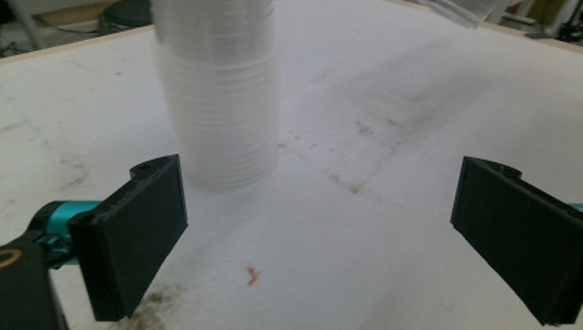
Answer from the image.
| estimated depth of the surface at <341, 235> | 17.9 cm |
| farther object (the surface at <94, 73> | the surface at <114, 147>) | the surface at <94, 73> |
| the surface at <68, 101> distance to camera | 26.5 cm |
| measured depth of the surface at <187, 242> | 16.9 cm |
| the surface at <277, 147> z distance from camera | 21.6 cm |
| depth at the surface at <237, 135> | 17.4 cm |
